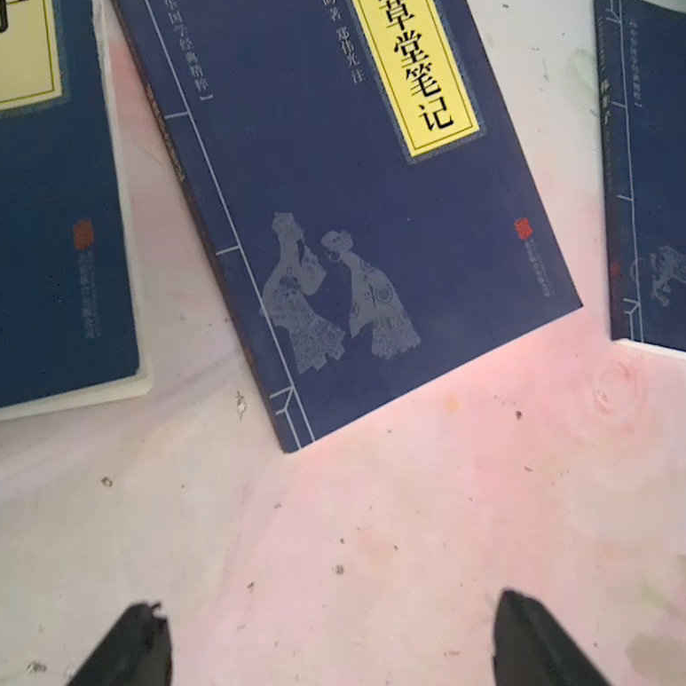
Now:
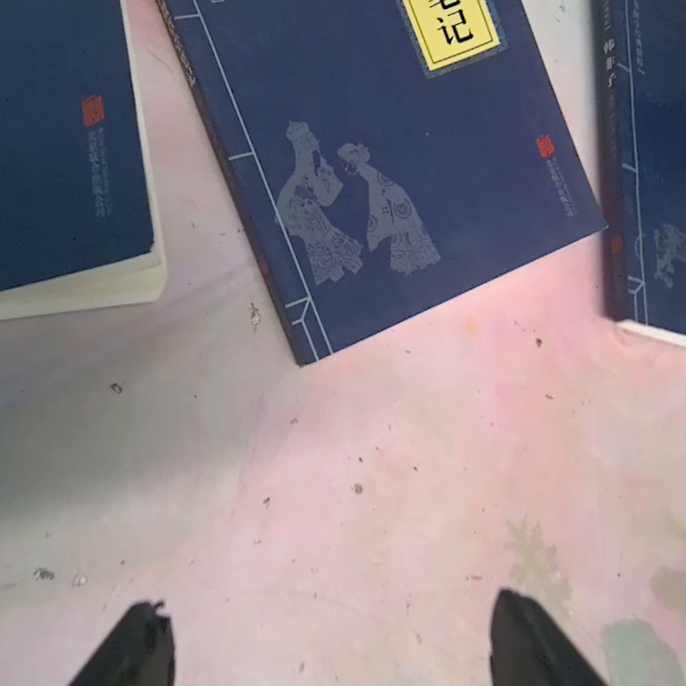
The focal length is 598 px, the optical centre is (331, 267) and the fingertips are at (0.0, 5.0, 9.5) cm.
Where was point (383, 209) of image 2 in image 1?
[366, 295]
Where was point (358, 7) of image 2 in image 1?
[342, 97]
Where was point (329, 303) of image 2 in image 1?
[312, 391]
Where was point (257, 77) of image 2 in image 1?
[244, 171]
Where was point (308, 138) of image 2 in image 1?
[293, 229]
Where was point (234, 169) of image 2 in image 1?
[221, 262]
